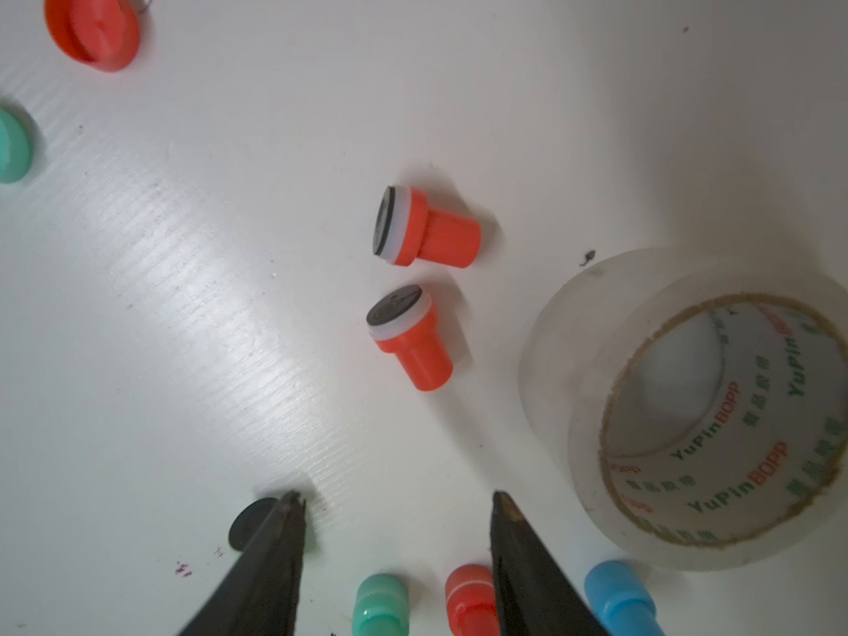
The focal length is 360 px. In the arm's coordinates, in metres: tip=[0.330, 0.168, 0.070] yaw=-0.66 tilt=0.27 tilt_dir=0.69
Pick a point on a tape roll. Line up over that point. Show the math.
Tape roll: pixel (705, 385)
Going straight down, the gripper lands at: (389, 410)
Offset right in the image ≈ 0.139 m
Offset up in the image ≈ 0.010 m
Image right, in the arm's axes = (cos(yaw), sin(yaw)) = (cos(-0.66), sin(-0.66)) = (0.790, -0.613)
Image up, in the arm's axes = (-sin(yaw), cos(yaw)) = (0.613, 0.790)
Move = offset right × image right + offset up × image up = 0.139 × (0.790, -0.613) + 0.010 × (0.613, 0.790) = (0.116, -0.077) m
Goal = tip + move = (0.330, 0.168) + (0.116, -0.077) = (0.446, 0.091) m
Distance to move = √(0.116² + (-0.077)²) = 0.139 m
Lined up before the move (within 0.02 m)? 0.139 ≥ 0.02, so no
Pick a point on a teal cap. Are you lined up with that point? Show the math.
Teal cap: pixel (378, 614)
Going straight down, the gripper lands at: (389, 410)
Offset right in the image ≈ -0.005 m
Offset up in the image ≈ -0.085 m
Image right, in the arm's axes = (cos(yaw), sin(yaw)) = (cos(-0.66), sin(-0.66)) = (0.790, -0.613)
Image up, in the arm's axes = (-sin(yaw), cos(yaw)) = (0.613, 0.790)
Move = offset right × image right + offset up × image up = -0.005 × (0.790, -0.613) + (-0.085) × (0.613, 0.790) = (-0.056, -0.064) m
Goal = tip + move = (0.330, 0.168) + (-0.056, -0.064) = (0.274, 0.104) m
Distance to move = √((-0.056)² + (-0.064)²) = 0.085 m
Lined up (within 0.02 m)? 0.085 ≥ 0.02, so no
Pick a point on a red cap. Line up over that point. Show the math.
Red cap: pixel (94, 28)
Going straight down, the gripper lands at: (389, 410)
Offset right in the image ≈ -0.101 m
Offset up in the image ≈ 0.132 m
Image right, in the arm's axes = (cos(yaw), sin(yaw)) = (cos(-0.66), sin(-0.66)) = (0.790, -0.613)
Image up, in the arm's axes = (-sin(yaw), cos(yaw)) = (0.613, 0.790)
Move = offset right × image right + offset up × image up = -0.101 × (0.790, -0.613) + 0.132 × (0.613, 0.790) = (0.001, 0.166) m
Goal = tip + move = (0.330, 0.168) + (0.001, 0.166) = (0.331, 0.334) m
Distance to move = √(0.001² + 0.166²) = 0.166 m
Lined up before the move (within 0.02 m)? 0.166 ≥ 0.02, so no
